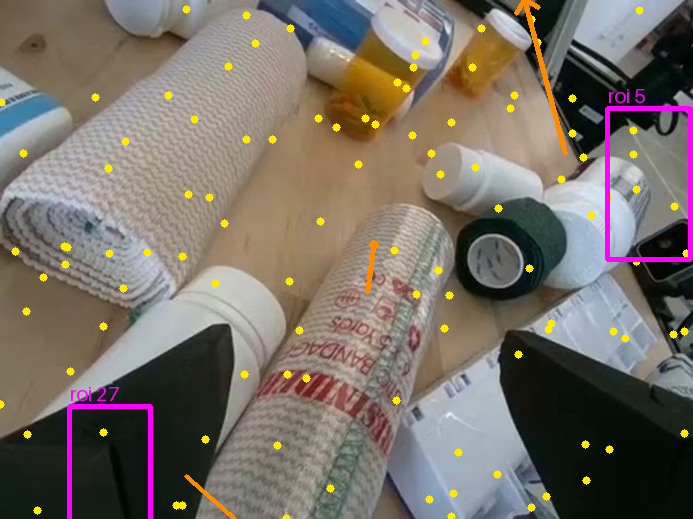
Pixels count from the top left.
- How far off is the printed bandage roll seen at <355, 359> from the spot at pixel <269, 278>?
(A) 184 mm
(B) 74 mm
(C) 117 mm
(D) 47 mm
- B
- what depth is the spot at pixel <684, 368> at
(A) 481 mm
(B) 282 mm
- B
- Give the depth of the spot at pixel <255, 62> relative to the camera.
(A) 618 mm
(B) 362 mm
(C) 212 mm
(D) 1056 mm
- C
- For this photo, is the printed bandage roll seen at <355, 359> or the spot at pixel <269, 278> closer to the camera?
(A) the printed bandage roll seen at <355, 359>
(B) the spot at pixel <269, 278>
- A
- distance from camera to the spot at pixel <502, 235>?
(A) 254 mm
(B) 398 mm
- A
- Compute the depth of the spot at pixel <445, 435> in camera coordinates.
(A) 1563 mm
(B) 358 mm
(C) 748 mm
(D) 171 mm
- D
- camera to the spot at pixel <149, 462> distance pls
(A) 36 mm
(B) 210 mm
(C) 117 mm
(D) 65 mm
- D
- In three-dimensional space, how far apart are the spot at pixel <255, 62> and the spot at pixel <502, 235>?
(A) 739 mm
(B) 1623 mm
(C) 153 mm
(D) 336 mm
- C
